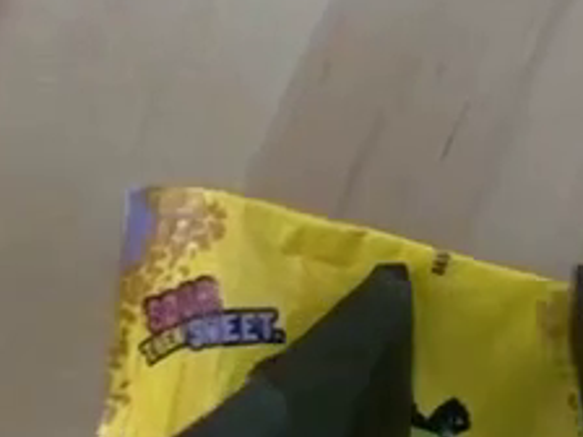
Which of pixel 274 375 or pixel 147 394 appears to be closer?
pixel 274 375

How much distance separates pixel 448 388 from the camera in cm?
10.2

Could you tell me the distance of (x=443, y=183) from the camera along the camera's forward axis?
10.9 cm

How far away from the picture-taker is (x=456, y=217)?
110mm

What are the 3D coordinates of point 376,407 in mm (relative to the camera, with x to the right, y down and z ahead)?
(7, 15, 69)

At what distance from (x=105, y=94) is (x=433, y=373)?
0.053 metres

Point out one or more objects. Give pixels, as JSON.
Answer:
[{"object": "yellow packet", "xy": [232, 381]}]

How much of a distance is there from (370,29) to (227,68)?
0.019 meters

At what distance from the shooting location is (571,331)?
0.338 ft

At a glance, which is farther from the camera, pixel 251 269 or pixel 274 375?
pixel 251 269

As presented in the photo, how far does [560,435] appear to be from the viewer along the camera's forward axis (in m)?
0.104

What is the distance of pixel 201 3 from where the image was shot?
4.20 inches

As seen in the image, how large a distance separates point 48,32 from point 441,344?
0.061 meters

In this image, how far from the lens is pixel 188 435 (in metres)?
0.066

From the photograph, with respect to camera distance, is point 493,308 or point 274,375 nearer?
point 274,375

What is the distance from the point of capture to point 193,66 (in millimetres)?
108

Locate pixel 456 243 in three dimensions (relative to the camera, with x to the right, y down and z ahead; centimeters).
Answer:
(2.2, 0.3, 11.0)

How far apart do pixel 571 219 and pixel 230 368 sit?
0.157 ft
